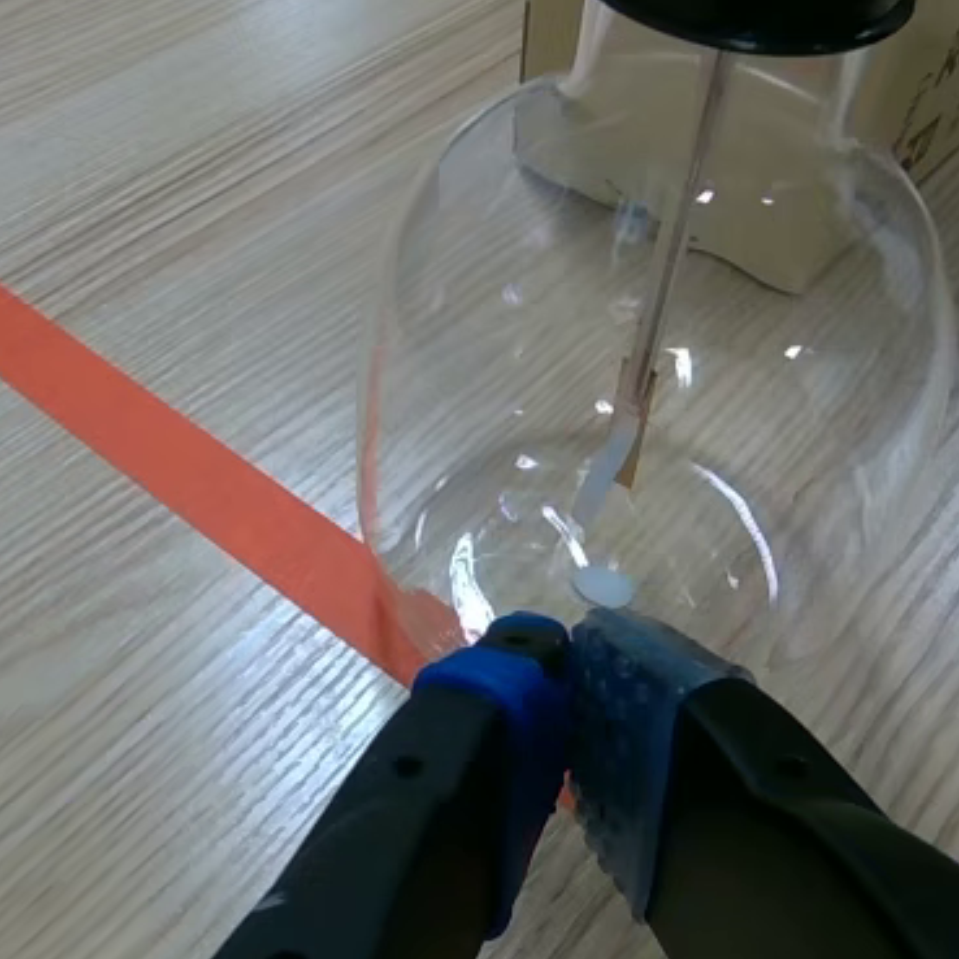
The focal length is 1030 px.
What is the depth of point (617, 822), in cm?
11.9
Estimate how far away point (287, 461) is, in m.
0.222
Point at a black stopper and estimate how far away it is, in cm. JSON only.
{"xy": [749, 11], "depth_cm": 10.5}
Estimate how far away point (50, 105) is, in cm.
29.6
